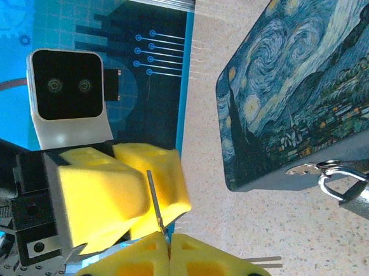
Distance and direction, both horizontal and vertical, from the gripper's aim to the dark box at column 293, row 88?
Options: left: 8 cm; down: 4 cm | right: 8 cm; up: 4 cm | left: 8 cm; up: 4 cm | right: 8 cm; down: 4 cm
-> right: 8 cm; up: 4 cm
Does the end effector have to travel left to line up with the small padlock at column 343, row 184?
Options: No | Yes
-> No
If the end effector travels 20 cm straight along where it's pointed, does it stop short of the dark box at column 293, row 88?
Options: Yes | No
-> No
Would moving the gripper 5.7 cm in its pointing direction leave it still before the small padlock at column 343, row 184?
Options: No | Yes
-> Yes
